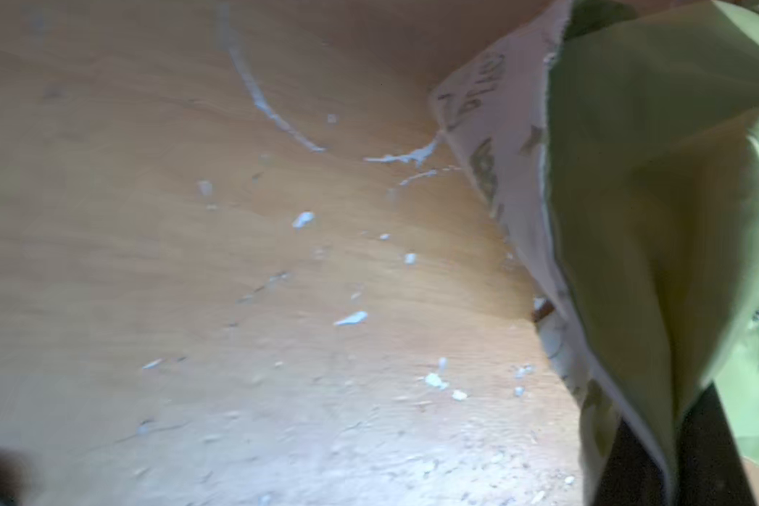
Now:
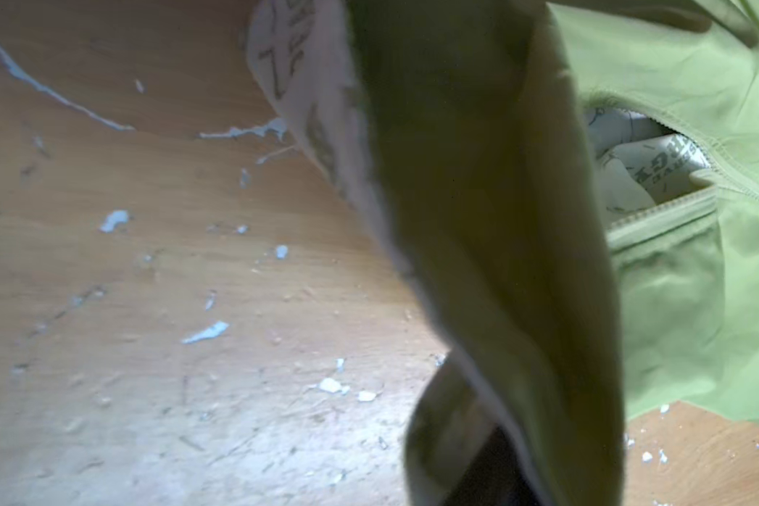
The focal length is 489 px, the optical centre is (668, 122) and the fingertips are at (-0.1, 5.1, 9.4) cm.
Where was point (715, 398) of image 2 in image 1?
out of view
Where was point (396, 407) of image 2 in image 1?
[481, 409]
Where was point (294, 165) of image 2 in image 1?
[426, 188]
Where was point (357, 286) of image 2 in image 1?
[461, 295]
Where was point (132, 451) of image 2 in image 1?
[290, 410]
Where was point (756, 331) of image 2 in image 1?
out of view
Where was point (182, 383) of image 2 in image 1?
[330, 358]
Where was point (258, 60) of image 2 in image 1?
[436, 102]
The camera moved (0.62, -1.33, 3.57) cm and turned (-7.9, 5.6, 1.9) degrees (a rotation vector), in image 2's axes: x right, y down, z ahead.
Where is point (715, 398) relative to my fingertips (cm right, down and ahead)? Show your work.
Match in image 1: out of view, so can't triangulate
Depth by eye: about 32.8 cm
Right of the camera: about 3.1 cm
Down from the camera: about 17.3 cm
Offset = (right, down, depth) - fingertips = (3.1, 17.3, 32.8) - (-0.1, 5.1, 9.4) = (3.2, 12.2, 23.4) cm
Would the fingertips close on that exact spot? no
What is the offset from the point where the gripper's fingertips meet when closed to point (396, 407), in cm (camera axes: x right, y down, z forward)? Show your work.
Match in image 1: (481, 409)
Lens distortion: small
Corrected for the turn = (481, 409) rotated by (7.9, -5.6, -1.9) degrees = (448, 340)
Shift in y = 340 - 407 = -67 px
Pixels from centre = 340 - 122 = 218 px
Depth = (focal length * move down - pixels from centre * move ahead) / shift = (489 * (-1.33) - 218 * 3.57) / (-67) = (-650.37 - 778.26) / (-67) = -1428.63 / (-67) = 21.3 cm
Right of the camera: about -11.9 cm
Down from the camera: about 11.6 cm
Offset = (right, down, depth) - fingertips = (-11.9, 11.6, 21.3) - (-0.1, 5.1, 9.4) = (-11.8, 6.5, 11.9) cm
Would the fingertips close on that exact spot? no
